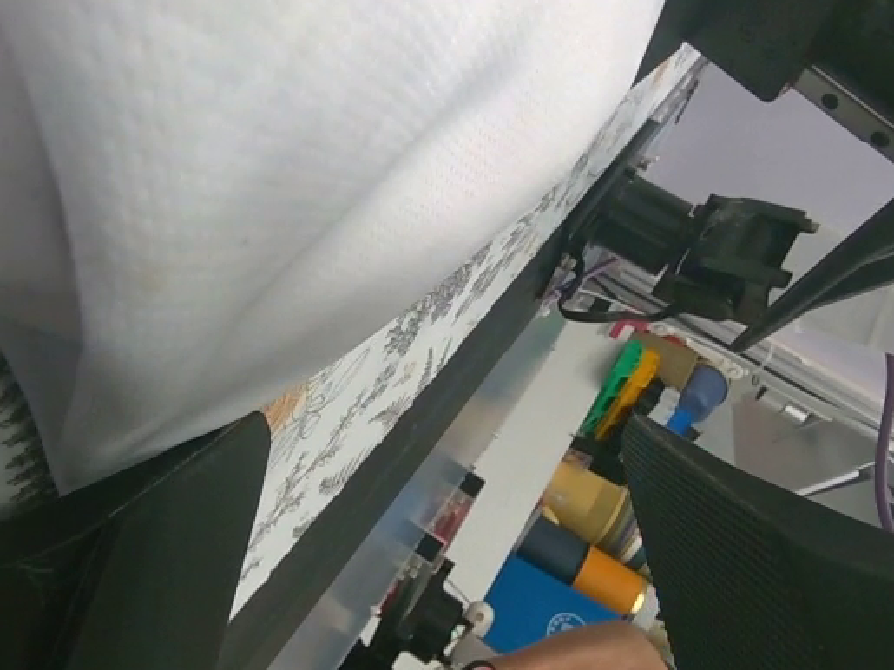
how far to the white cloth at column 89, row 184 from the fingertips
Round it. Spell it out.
ten centimetres

